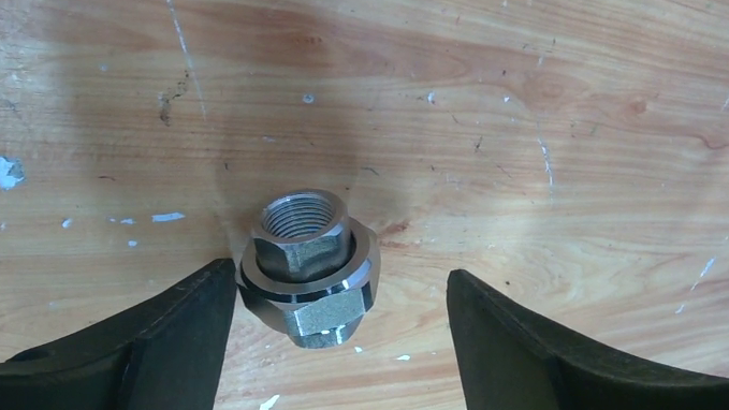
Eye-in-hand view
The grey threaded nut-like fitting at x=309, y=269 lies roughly 28 mm from the fingertips.
